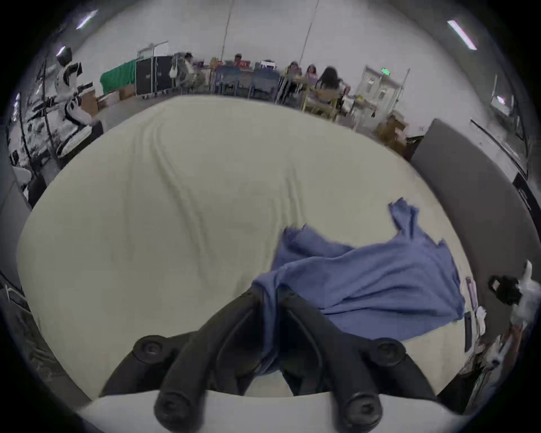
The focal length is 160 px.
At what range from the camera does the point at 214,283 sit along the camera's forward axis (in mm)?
204

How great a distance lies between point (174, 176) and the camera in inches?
12.31

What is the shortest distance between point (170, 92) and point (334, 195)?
5.90 m

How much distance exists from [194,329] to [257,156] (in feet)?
1.35

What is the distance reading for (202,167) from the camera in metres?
0.35

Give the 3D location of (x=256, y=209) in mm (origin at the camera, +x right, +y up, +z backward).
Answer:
(-27, 14, -299)

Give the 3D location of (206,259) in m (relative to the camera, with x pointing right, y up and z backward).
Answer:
(-0.096, -0.063, -0.222)

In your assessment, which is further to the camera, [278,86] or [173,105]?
[278,86]

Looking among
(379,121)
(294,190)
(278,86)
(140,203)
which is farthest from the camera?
(379,121)

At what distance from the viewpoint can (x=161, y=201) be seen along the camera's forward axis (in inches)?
10.45

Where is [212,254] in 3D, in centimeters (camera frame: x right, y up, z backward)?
(-8.8, -5.6, -23.0)

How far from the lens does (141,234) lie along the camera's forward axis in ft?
0.71

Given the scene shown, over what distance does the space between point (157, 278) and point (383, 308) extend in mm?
319

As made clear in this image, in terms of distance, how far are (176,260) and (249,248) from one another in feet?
0.38

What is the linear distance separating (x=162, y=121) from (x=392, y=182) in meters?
1.05

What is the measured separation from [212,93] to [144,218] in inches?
156.67

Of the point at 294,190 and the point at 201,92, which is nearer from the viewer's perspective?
the point at 294,190

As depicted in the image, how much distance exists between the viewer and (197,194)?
295mm

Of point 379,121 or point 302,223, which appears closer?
point 302,223

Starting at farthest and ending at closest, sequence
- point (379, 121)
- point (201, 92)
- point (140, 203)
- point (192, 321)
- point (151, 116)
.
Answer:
point (379, 121) → point (201, 92) → point (151, 116) → point (140, 203) → point (192, 321)

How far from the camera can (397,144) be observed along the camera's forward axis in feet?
11.88

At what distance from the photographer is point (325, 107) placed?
7.294ft

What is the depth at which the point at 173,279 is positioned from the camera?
19.1 centimetres
